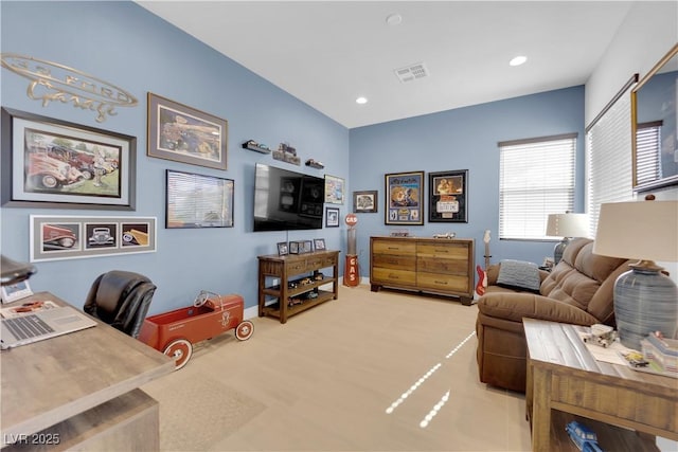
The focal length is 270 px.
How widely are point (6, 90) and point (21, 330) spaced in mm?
1654

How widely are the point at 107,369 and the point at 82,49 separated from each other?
242 cm

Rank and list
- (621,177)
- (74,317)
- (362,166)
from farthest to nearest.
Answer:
(362,166), (621,177), (74,317)

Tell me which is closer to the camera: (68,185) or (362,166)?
(68,185)

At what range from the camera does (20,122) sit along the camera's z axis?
1.78 m

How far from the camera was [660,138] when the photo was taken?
1.70m

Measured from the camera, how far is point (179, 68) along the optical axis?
2.64 m

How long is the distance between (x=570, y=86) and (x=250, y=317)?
5107mm

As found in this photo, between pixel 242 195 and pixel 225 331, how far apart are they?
1.54 metres

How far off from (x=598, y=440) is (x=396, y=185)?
4052mm

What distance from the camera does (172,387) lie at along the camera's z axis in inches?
76.5

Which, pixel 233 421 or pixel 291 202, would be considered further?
pixel 291 202

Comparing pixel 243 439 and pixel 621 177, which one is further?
pixel 621 177

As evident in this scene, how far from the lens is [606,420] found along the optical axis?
1.09 metres

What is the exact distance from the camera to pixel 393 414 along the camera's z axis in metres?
1.73

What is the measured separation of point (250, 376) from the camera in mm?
2111

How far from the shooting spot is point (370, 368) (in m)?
2.24

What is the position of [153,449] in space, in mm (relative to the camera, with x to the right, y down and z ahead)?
(-614, 738, 901)

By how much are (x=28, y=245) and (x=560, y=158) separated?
5581 mm

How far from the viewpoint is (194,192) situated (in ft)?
9.06

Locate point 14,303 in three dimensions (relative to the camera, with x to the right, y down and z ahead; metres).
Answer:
(-1.82, 0.43, 1.53)

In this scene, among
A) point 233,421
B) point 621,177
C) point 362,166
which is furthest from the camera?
point 362,166

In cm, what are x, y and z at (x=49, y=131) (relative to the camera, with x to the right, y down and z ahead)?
(-201, -66, 190)
